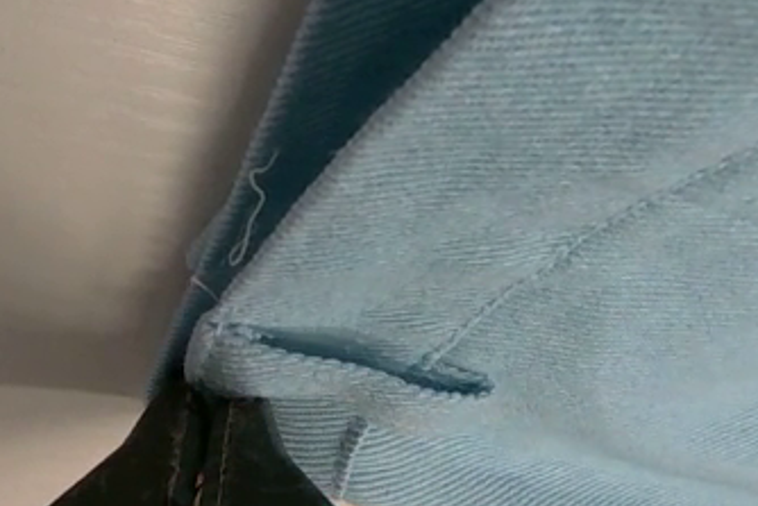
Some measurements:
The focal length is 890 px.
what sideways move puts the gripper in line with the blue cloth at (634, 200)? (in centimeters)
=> 5.4 cm right.
